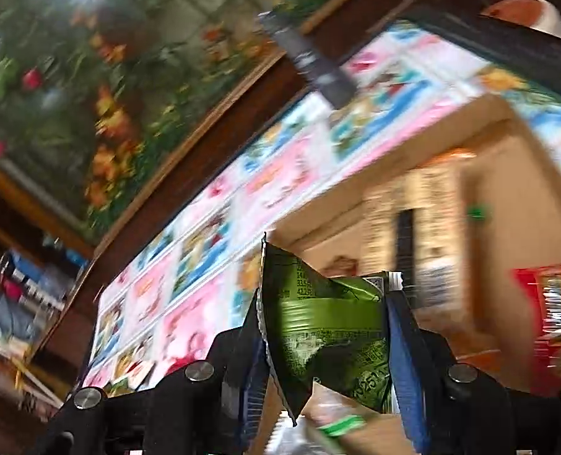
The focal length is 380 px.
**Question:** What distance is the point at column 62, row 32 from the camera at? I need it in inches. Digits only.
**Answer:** 41.8

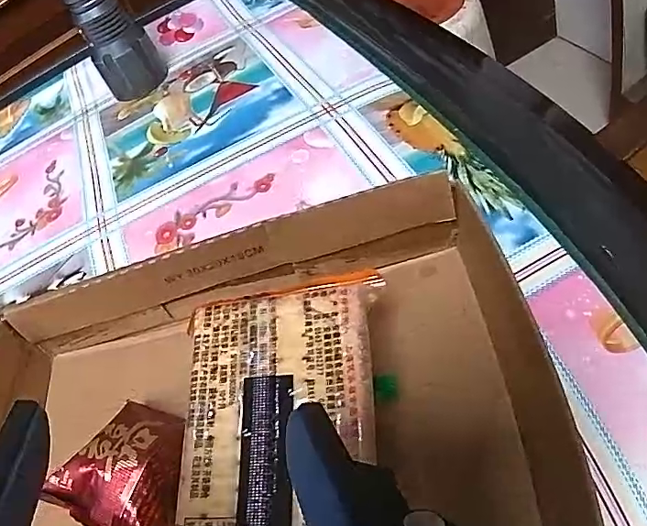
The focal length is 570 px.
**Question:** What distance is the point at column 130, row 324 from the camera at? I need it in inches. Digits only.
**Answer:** 9.1

